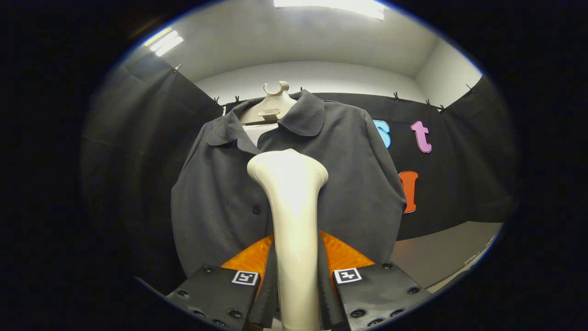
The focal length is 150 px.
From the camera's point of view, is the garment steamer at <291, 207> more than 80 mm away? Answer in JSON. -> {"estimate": true}
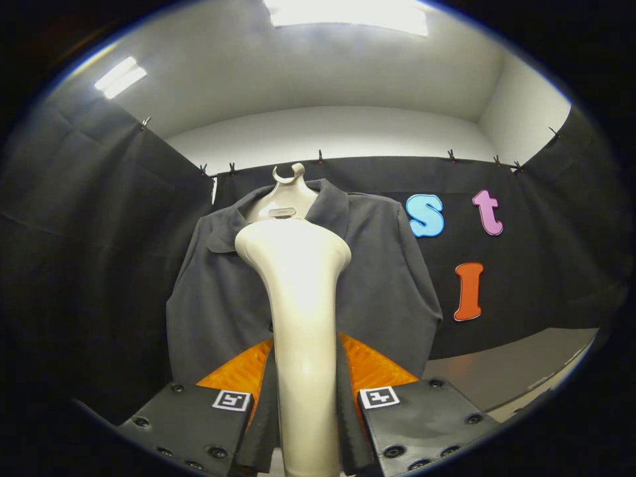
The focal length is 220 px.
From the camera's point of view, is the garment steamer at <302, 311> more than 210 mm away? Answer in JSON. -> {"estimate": false}
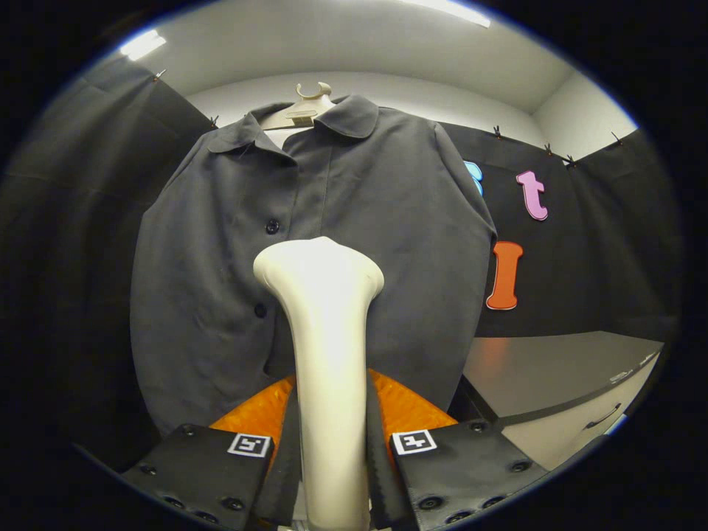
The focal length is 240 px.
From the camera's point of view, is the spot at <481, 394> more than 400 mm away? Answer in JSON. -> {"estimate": false}
